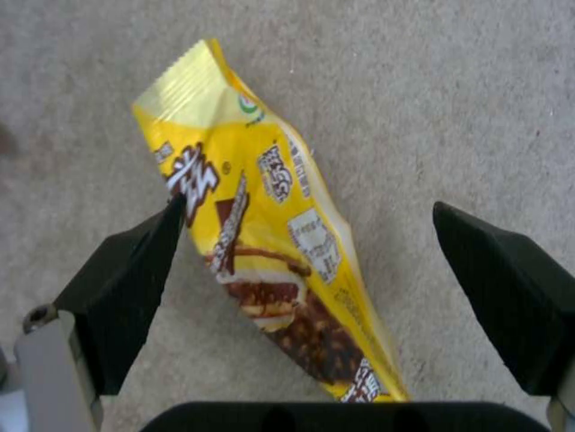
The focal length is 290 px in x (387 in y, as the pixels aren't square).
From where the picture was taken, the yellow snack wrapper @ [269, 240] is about 14 centimeters away.
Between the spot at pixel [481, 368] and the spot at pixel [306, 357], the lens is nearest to the spot at pixel [306, 357].
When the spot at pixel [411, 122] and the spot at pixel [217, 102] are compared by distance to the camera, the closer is the spot at pixel [217, 102].
